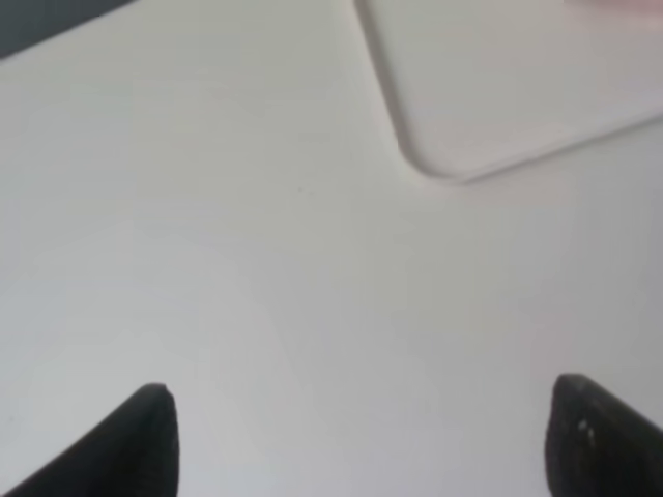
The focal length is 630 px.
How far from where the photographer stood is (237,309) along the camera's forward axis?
0.403m

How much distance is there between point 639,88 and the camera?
380mm

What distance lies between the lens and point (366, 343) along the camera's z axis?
38.3 cm

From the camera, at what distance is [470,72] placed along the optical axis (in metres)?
0.401

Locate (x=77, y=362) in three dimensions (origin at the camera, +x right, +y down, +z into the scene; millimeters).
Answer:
(-165, 77, 414)

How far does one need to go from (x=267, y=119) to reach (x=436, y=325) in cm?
17.6

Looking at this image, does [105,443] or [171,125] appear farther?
[171,125]

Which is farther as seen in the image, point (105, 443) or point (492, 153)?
point (492, 153)

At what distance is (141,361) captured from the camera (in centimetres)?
40.7

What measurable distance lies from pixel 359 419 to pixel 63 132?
28.8cm

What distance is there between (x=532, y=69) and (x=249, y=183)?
19.4cm

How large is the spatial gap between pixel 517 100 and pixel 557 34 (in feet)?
0.159

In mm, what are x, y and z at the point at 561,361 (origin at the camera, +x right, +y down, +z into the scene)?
(132, 66, 360)

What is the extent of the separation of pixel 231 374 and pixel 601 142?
0.266 metres

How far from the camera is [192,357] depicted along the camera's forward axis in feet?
1.317

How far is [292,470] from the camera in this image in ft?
1.230

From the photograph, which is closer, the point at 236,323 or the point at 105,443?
the point at 105,443

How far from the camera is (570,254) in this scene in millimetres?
371

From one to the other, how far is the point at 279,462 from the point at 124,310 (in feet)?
0.463

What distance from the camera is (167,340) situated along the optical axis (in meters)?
0.407

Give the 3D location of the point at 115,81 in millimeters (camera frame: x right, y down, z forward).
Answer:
(-153, -117, 452)
